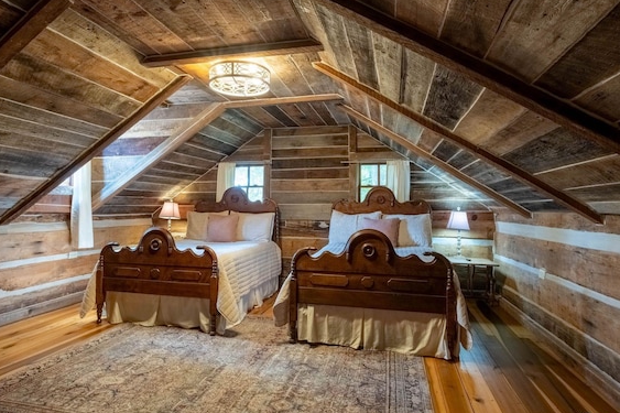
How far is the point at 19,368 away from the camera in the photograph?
7.70 ft

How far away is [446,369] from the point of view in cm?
258

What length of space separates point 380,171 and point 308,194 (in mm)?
1036

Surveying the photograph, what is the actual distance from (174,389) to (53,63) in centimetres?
215

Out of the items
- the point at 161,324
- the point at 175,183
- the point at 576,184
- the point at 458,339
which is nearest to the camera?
the point at 576,184

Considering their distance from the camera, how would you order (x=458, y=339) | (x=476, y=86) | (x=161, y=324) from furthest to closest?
(x=161, y=324), (x=458, y=339), (x=476, y=86)

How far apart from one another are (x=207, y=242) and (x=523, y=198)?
344cm

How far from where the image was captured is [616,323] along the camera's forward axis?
2.24 m

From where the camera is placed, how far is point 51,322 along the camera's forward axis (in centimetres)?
333

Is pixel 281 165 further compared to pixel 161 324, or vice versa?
pixel 281 165

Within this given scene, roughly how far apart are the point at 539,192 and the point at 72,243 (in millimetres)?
4532

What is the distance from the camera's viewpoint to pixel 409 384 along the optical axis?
2.32 metres

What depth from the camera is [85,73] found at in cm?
235

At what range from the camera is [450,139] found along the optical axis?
8.03ft

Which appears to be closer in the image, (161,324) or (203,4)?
(203,4)

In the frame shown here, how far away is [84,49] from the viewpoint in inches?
85.6

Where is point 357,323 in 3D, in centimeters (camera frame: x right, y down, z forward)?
(38, 95, 293)

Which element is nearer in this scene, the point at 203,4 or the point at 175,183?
the point at 203,4

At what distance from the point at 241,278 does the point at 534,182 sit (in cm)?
256

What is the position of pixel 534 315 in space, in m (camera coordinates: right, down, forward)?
(2.06, 1.00, 3.40)

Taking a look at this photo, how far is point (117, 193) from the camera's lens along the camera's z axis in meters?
4.09

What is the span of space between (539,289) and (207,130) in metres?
3.82

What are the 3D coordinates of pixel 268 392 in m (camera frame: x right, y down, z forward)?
(-0.26, 1.12, 2.16)
